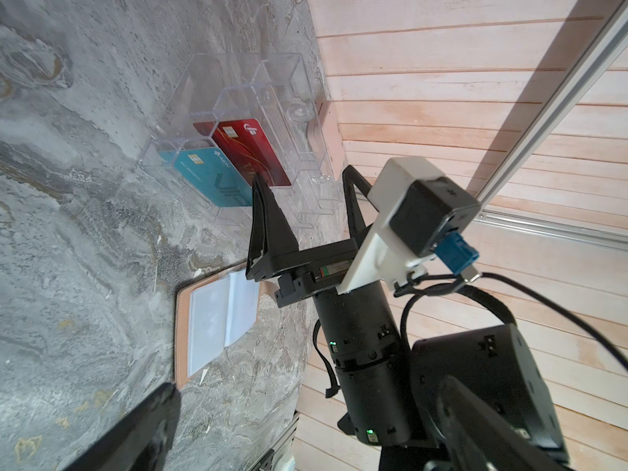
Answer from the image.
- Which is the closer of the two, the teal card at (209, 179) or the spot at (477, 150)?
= teal card at (209, 179)
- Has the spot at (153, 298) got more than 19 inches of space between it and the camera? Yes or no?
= no
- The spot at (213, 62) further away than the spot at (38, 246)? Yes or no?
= yes
